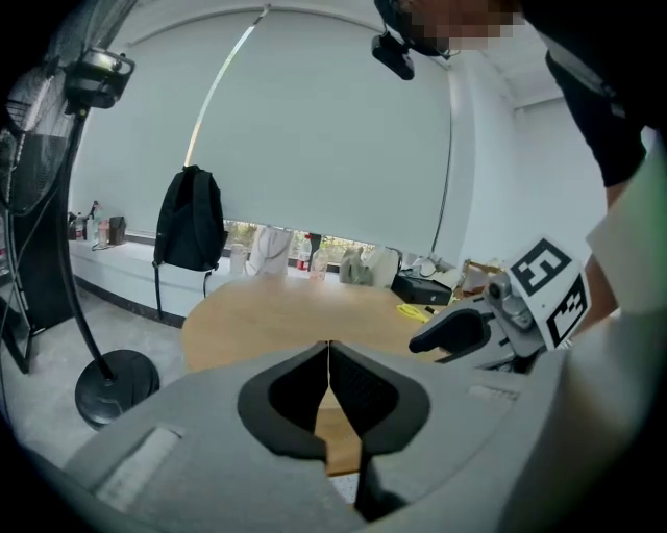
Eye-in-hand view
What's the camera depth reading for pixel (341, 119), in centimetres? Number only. 76.3
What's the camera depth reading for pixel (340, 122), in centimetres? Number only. 76.8
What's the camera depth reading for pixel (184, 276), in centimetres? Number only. 61.4
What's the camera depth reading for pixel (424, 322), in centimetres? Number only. 44.8
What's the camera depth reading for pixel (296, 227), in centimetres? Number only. 87.9
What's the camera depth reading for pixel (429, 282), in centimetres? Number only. 71.1
